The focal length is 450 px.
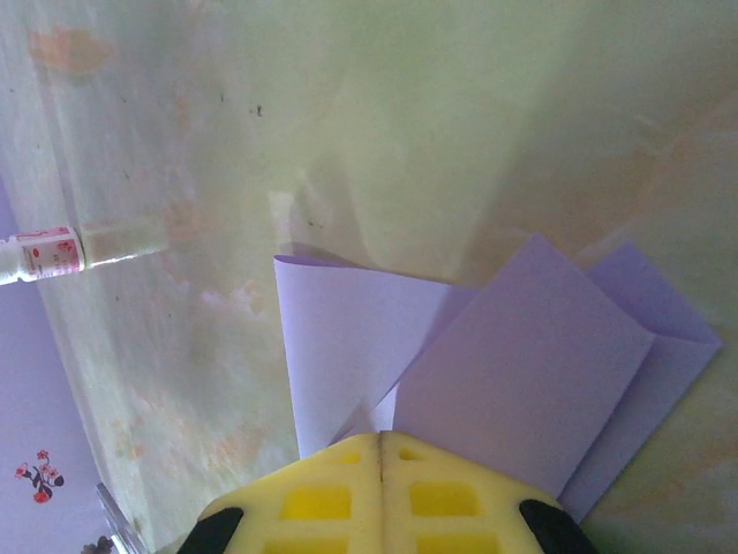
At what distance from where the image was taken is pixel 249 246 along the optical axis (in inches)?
4.63

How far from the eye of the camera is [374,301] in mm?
85

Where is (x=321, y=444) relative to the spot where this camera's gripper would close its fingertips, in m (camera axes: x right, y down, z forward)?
(-0.015, 0.006, 0.021)

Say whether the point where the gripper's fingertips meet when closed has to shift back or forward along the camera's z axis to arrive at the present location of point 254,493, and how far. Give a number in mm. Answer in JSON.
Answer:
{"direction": "back", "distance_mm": 25}

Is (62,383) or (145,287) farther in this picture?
(62,383)

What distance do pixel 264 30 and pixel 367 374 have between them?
0.238 ft

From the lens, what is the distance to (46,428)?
0.599 m

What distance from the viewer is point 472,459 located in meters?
0.076

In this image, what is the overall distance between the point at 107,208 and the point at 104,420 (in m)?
0.286

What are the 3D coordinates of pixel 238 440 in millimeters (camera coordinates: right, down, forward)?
(-49, 59, 162)

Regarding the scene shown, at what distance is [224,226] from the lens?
0.412 feet

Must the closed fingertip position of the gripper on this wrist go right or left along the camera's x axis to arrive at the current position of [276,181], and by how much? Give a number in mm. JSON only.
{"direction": "left", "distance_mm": 23}

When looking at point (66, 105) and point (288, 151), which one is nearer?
point (288, 151)

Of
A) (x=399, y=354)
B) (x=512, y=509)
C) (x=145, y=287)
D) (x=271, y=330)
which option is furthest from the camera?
(x=145, y=287)

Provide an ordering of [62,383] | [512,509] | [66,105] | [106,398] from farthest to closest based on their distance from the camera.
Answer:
1. [62,383]
2. [106,398]
3. [66,105]
4. [512,509]

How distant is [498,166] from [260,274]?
0.245ft

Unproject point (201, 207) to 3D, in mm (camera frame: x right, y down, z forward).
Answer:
(-51, -21, 133)

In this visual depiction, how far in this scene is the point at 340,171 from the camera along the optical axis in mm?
84

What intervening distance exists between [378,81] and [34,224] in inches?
18.54

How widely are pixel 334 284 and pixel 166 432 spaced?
198 millimetres

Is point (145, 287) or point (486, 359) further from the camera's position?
point (145, 287)

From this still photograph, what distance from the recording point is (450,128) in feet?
0.211

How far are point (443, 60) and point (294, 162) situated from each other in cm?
4.1

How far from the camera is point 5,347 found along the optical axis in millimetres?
572

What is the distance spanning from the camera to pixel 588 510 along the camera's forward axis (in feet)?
0.209

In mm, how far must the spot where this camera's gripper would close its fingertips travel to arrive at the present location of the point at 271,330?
46

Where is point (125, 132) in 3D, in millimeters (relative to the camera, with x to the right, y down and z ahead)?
(-92, -54, 166)
